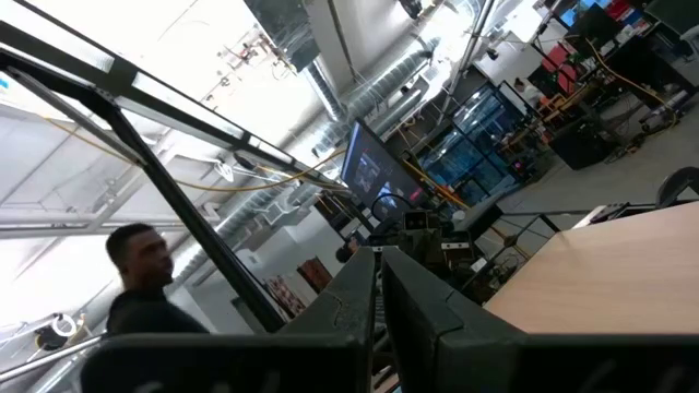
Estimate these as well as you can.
Q1. Is the spot at 307,245 nearer to the camera than the spot at 217,129, or the other way round?
A1. The spot at 217,129

Q2. Is the spot at 472,251 or the spot at 330,255 the nearer one?
A2. The spot at 472,251

Q3. For the log: distance between the spot at 35,186 and the spot at 217,129?
A3. ~1.67 metres

Q4. Is the spot at 582,98 at a shallower depth than the spot at 86,152? Yes or no?
A4. No

Q5. distance camera the spot at 35,186
A5. ~2.77 metres

Q6. Calculate the distance from the spot at 307,245 to the spot at 582,98.
A6. ~3.87 metres

